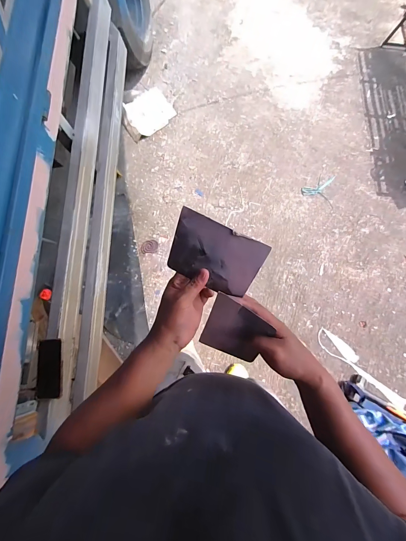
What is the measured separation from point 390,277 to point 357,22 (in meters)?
1.938

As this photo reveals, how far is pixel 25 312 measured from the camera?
72.7 centimetres

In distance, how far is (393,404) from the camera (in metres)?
1.390

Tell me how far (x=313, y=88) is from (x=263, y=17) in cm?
71.5

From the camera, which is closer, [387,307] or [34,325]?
[34,325]

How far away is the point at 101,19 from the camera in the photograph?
116.4 cm

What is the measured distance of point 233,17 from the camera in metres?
2.047

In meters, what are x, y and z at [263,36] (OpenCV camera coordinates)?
(0.442, -1.725, 2.043)

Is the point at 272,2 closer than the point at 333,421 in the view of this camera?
No

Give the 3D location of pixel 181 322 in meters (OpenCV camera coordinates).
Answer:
(-0.032, 0.076, 0.407)

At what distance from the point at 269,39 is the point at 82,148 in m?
1.871

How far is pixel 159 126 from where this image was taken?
6.264ft

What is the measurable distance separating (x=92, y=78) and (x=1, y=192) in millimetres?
723

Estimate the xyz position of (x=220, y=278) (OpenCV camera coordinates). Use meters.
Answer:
(0.027, 0.013, 0.419)

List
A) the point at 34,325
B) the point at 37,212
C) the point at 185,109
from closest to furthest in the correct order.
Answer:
the point at 37,212 → the point at 34,325 → the point at 185,109

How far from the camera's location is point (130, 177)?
186.0 centimetres

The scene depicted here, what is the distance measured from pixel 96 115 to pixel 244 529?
1.287 m

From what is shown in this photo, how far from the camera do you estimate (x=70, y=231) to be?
3.100 ft

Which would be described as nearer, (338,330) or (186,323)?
(186,323)

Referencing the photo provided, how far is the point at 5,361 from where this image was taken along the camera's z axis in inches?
24.82

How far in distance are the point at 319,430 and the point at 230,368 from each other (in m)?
1.090

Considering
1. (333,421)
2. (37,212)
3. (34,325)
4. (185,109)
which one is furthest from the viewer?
(185,109)

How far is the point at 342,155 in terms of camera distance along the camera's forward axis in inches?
71.24
